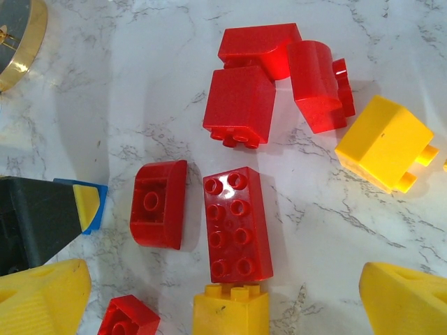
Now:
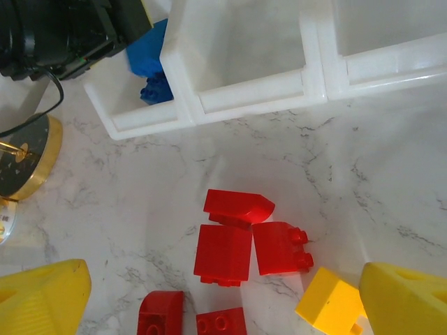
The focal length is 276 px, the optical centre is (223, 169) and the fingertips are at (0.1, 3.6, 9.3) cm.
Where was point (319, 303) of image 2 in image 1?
[370, 138]
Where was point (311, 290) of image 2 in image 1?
[358, 124]
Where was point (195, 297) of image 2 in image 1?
[201, 168]
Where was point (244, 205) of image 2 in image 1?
[270, 40]
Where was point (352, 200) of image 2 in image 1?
[414, 36]
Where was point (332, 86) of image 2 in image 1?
out of view
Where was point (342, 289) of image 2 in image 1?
[403, 120]
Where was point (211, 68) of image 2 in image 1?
out of view
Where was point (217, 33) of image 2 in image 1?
out of view
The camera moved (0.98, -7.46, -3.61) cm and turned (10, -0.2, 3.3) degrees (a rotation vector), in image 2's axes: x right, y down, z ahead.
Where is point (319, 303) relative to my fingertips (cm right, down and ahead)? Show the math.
In image 1: (370, 138)
Lens distortion: small
With the camera's turn undone = (370, 138) rotated by (-10, 0.2, -3.3) degrees = (370, 178)
Shift in y = 178 - 303 = -125 px
Pixels from centre = 178 - 169 = 9 px
Depth = (focal length * move down - pixels from centre * move ahead) / shift = (276 * (-7.46) - 9 * (-3.61)) / (-125) = (-2058.96 - (-32.49)) / (-125) = -2026.47 / (-125) = 16.2 cm
Right of the camera = (x - centre x) * depth / focal length = (319 - 223) * 16.2 / 276 = 5.6 cm
Down from the camera = (y - centre y) * depth / focal length = (303 - 169) * 16.2 / 276 = 7.9 cm
Offset = (right, down, depth) - fingertips = (5.6, 7.9, 16.2) - (0.1, 3.6, 9.3) = (5.5, 4.3, 6.9) cm
Is that point where the fingertips would close? no
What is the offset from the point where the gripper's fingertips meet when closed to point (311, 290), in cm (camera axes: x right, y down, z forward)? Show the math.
In image 1: (358, 124)
Lens distortion: small
With the camera's turn undone = (358, 124) rotated by (-10, 0.2, -3.3) degrees = (356, 165)
Shift in y = 165 - 290 = -125 px
Pixels from centre = 165 - 169 = -4 px
Depth = (focal length * move down - pixels from centre * move ahead) / shift = (276 * (-7.46) - (-4) * (-3.61)) / (-125) = (-2058.96 - 14.44) / (-125) = -2073.4 / (-125) = 16.6 cm
Right of the camera = (x - centre x) * depth / focal length = (311 - 223) * 16.6 / 276 = 5.3 cm
Down from the camera = (y - centre y) * depth / focal length = (290 - 169) * 16.6 / 276 = 7.3 cm
Offset = (right, down, depth) - fingertips = (5.3, 7.3, 16.6) - (0.1, 3.6, 9.3) = (5.2, 3.7, 7.3) cm
Is that point where the fingertips would close? no
